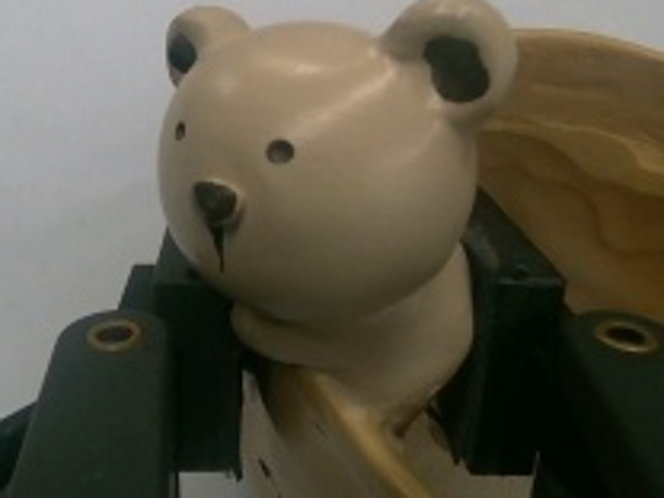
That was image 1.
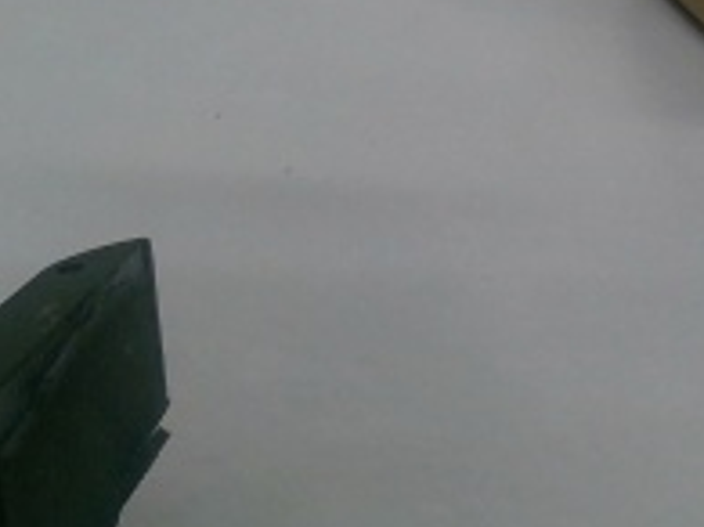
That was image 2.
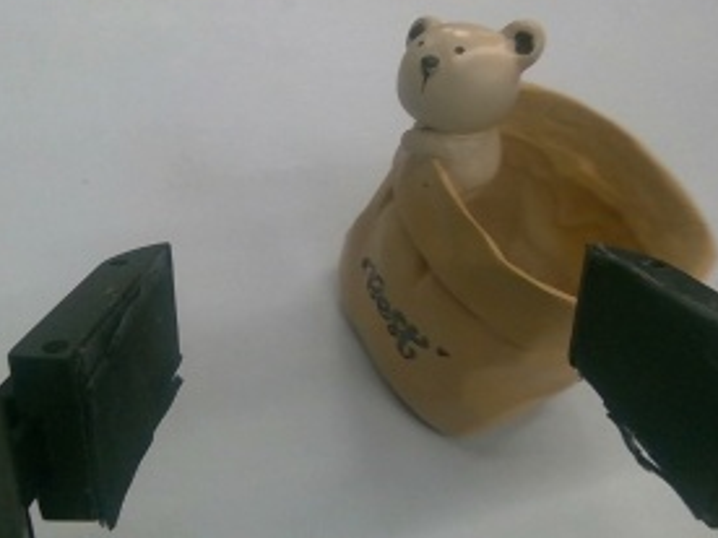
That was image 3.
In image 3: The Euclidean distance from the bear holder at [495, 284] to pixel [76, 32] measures 24.3 centimeters.
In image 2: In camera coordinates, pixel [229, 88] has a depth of 18.0 centimeters.
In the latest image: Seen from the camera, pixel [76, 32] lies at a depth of 26.0 centimeters.
